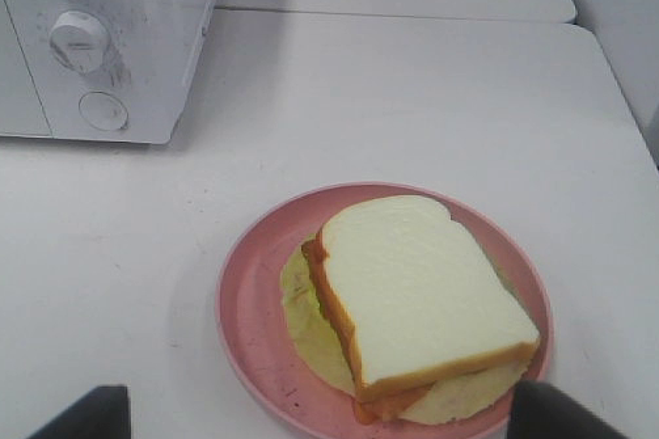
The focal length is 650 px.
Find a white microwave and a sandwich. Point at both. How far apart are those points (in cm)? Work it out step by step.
White microwave: at (62, 55), depth: about 45.1 cm
Sandwich: at (402, 317), depth: about 36.7 cm
Gap in the image plane: about 28.1 cm
Depth gap = 45.1 - 36.7 = 8.4 cm
Straight-line distance = sqrt(gap in the image plane^2 + depth gap^2) = sqrt(28.1^2 + 8.4^2) = 29.3 cm
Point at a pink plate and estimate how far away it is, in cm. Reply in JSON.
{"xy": [265, 361], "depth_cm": 40.0}
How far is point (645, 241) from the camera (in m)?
0.488
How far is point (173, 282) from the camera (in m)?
0.451
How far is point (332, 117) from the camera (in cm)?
58.2
